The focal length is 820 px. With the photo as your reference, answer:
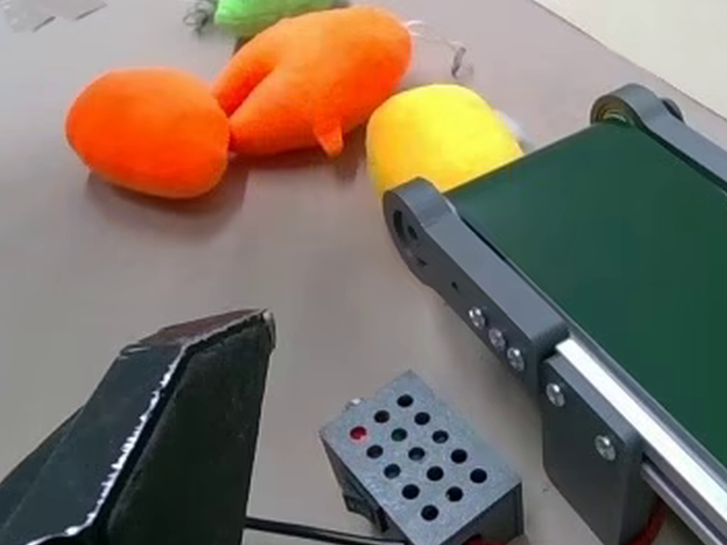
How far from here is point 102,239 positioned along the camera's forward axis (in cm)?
40.2

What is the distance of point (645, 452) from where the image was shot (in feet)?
0.702

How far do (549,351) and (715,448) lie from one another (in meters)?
0.057

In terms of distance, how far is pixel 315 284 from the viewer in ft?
1.182

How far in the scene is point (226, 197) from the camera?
1.351 feet

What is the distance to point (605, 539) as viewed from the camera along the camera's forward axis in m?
0.253

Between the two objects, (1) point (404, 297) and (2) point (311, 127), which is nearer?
(1) point (404, 297)

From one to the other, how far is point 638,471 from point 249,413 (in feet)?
0.529

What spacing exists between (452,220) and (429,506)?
0.096m

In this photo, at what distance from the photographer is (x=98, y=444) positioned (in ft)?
0.217

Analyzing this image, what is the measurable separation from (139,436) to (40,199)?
393 mm

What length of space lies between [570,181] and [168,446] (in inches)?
9.60

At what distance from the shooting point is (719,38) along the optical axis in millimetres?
468

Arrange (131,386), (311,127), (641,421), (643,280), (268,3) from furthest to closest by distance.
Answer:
(268,3) → (311,127) → (643,280) → (641,421) → (131,386)

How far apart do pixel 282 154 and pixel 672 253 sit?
0.753ft

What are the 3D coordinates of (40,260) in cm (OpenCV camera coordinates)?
(-14.8, -0.5, 39.8)

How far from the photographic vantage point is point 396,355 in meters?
0.327

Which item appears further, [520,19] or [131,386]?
[520,19]

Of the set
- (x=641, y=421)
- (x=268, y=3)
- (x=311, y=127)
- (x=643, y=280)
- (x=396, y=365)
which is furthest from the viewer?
(x=268, y=3)

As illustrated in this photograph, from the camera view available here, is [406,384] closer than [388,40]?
Yes

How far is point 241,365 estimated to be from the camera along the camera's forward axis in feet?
0.293

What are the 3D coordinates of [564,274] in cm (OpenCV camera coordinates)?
(6.4, 0.1, 25.7)

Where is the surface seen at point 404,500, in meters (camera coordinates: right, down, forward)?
(0.013, 0.069, 0.247)
